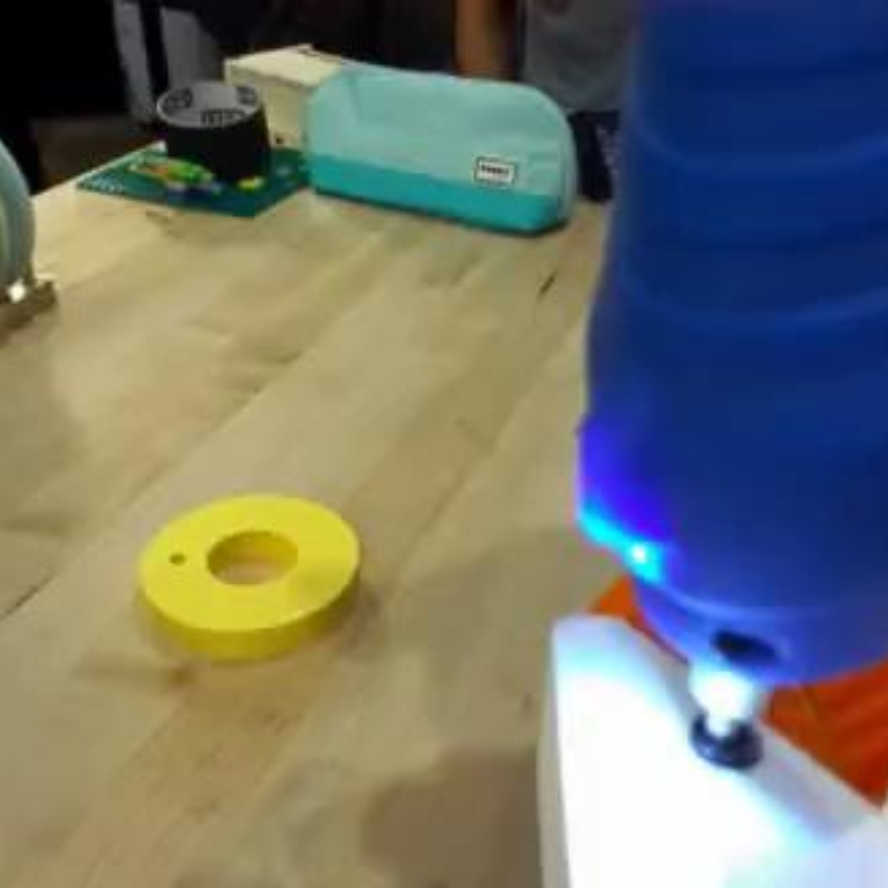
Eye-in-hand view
The length of the teal pouch at (439, 144) is about two hundred twenty-two millimetres.
Width-wise, the yellow disc at (253, 559) comes in at eighty-seven millimetres.
Edge to edge, the teal pouch at (439, 144) spans one hundred four millimetres.
Between the yellow disc at (253, 559) and the teal pouch at (439, 144), the one more in the foreground is the yellow disc.
As the crow flies, the teal pouch at (439, 144) to the yellow disc at (253, 559) is four hundred fifty-one millimetres.
